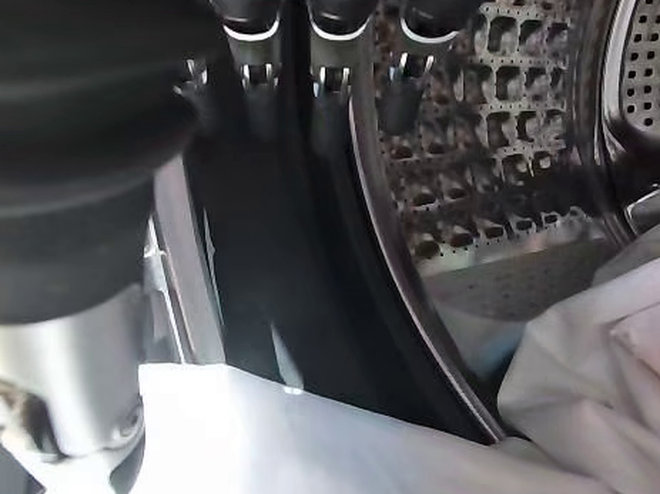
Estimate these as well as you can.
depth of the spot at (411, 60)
Around 12.1 cm.

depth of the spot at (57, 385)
Around 6.3 cm.

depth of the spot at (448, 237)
Around 39.8 cm.

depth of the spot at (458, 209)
Around 40.5 cm.

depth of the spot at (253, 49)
Around 11.6 cm.

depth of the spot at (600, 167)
Around 45.9 cm.

